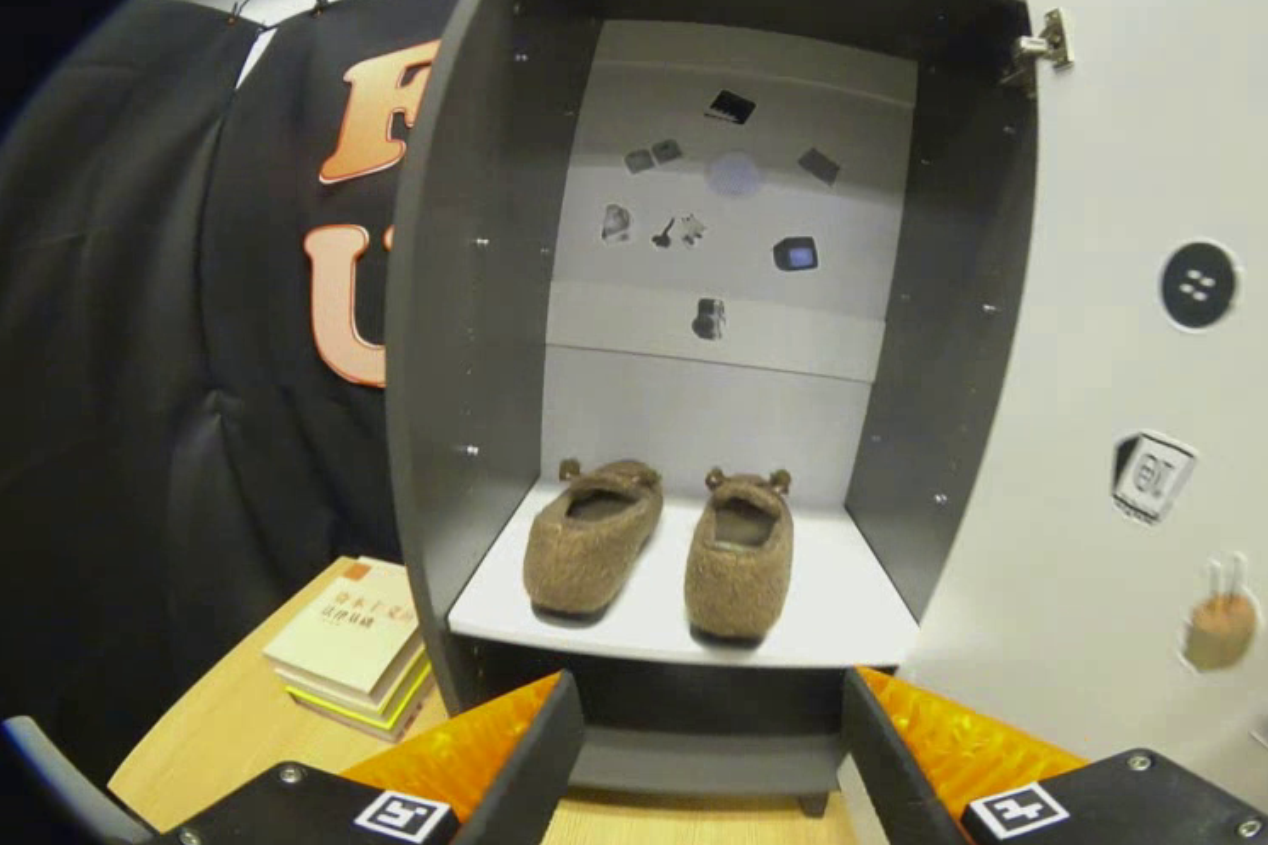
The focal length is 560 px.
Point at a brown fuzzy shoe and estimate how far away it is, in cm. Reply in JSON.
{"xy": [745, 527], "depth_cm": 41.8}
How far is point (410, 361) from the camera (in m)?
0.280
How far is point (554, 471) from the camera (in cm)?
63.5
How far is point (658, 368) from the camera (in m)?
0.599
